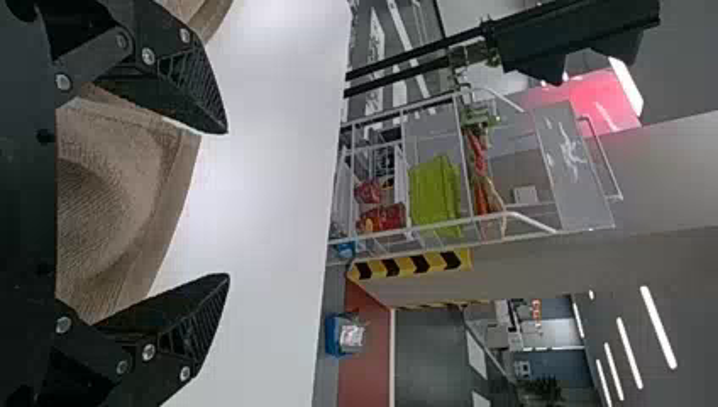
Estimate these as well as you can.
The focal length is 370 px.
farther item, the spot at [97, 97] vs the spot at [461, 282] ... spot at [461, 282]
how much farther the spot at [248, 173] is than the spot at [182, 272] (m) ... 0.1
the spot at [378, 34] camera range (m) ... 4.3
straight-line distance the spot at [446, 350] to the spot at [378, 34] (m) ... 3.9
